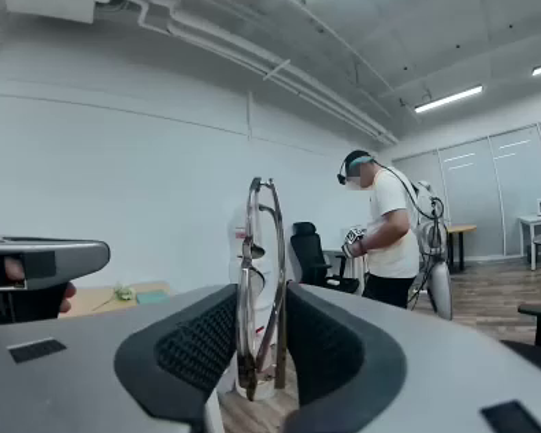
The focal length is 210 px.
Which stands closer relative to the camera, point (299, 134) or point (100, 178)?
point (100, 178)

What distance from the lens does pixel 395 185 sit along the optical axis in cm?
103.3

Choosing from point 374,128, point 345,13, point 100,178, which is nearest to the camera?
point 100,178

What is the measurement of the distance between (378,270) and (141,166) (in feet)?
6.62

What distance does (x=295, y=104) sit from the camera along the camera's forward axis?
307.5cm

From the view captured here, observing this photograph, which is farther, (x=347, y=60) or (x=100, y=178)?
(x=347, y=60)

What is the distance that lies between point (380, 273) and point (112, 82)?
2.74 metres

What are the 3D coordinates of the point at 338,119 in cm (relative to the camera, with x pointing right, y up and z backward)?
(141.5, 191.0, -383.1)

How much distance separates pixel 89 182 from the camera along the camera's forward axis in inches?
54.80

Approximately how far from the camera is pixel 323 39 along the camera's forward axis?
259.4 cm

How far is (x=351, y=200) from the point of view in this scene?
3735 mm

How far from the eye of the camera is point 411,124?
408.3cm

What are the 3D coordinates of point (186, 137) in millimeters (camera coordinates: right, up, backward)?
(-873, 803, -1964)

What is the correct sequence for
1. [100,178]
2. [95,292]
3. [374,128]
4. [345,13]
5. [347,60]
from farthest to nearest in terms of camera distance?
[374,128]
[347,60]
[345,13]
[100,178]
[95,292]

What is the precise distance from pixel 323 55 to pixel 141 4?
299.5 centimetres

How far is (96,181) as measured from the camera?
1429mm

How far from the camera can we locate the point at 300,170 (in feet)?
9.74

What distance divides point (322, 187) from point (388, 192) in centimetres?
223.7

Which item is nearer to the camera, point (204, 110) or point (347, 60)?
point (204, 110)

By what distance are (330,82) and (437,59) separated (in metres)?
2.19

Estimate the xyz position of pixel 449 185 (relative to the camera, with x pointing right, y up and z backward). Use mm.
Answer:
(3758, 495, -3620)

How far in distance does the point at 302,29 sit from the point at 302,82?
3.273 feet

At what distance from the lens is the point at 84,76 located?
1287 mm
